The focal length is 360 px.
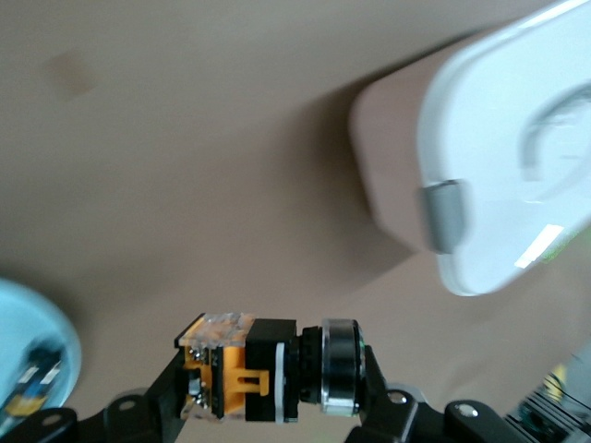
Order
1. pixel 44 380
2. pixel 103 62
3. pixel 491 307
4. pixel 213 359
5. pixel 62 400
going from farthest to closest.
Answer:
pixel 491 307, pixel 62 400, pixel 44 380, pixel 103 62, pixel 213 359

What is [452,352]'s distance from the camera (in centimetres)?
64.9

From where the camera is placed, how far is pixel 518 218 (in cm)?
34.3

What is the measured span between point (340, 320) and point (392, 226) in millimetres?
280

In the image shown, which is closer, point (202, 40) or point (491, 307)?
point (202, 40)

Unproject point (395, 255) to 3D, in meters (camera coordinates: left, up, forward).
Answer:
(-0.137, -0.042, 0.504)

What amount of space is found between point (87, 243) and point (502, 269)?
400 mm

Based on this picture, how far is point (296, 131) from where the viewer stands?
381 mm

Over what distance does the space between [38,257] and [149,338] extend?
0.436 feet

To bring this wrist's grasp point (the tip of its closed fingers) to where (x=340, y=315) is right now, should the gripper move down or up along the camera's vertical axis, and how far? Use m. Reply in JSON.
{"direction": "down", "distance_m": 0.061}

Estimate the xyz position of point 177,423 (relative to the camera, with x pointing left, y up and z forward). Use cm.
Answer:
(4.5, -7.4, 13.3)

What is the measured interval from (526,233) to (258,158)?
11.14 inches

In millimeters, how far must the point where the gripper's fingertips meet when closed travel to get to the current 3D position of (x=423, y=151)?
194

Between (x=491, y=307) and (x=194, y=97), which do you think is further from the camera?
(x=491, y=307)

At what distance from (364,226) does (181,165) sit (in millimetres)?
239

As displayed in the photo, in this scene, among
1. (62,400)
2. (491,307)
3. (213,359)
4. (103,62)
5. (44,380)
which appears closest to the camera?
(213,359)

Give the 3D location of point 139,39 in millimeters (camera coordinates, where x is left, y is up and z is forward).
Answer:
(131, 155, 294)

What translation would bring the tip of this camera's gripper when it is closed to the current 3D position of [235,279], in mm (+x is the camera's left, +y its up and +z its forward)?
(60, 2, 238)

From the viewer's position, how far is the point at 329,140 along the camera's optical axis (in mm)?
401

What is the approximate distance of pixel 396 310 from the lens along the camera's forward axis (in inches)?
21.32

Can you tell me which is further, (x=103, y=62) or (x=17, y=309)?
(x=17, y=309)

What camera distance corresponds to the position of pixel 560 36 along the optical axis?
11.45 inches

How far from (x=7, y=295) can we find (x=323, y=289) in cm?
32.5

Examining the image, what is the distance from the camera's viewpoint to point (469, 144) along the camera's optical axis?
283 mm

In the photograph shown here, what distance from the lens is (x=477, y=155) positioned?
0.957ft

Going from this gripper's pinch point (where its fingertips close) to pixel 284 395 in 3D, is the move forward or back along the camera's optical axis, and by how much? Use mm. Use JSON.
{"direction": "back", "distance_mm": 41}

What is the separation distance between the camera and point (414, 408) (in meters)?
0.106
